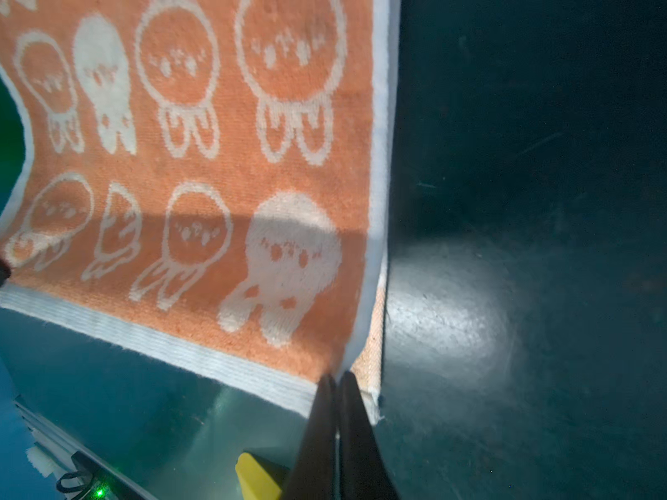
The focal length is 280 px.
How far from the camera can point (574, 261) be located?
3.87 inches

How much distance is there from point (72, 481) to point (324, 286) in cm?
62.8

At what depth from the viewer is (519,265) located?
10.6 centimetres

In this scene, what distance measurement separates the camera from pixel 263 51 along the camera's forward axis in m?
0.10

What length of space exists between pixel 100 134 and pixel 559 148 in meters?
0.22

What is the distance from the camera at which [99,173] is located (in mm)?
165

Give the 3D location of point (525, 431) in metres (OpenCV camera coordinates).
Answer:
(0.085, 0.075, 0.131)

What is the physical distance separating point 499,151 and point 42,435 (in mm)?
849

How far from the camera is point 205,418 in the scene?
10.03 inches

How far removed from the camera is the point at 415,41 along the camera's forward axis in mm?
92

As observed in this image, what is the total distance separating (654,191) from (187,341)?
0.17 meters

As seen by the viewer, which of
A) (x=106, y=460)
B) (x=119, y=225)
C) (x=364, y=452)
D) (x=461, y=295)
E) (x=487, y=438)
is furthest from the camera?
(x=106, y=460)

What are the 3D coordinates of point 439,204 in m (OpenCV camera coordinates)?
(0.041, -0.017, 0.109)

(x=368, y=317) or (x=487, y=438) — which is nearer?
(x=368, y=317)

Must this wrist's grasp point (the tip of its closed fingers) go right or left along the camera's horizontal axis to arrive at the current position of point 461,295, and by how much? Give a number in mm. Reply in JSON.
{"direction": "right", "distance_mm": 55}

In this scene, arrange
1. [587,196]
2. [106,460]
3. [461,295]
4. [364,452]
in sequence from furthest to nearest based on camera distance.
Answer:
[106,460], [461,295], [587,196], [364,452]

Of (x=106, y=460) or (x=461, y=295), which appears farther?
(x=106, y=460)

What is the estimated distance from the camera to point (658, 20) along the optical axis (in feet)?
0.23

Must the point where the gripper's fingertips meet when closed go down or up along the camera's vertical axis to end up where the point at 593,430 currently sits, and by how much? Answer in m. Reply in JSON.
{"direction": "down", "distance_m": 0.024}

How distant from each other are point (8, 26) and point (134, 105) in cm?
11.0

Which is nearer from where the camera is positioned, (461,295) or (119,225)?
(461,295)

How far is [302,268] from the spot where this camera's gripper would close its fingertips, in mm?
45

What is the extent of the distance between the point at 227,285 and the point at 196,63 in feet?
0.31

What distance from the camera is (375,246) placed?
11.2cm

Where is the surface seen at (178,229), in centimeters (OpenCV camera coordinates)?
(-8.2, -1.1, 14.7)

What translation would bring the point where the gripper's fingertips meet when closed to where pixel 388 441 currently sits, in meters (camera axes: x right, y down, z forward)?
(0.034, 0.058, 0.072)

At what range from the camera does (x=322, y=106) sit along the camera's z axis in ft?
0.34
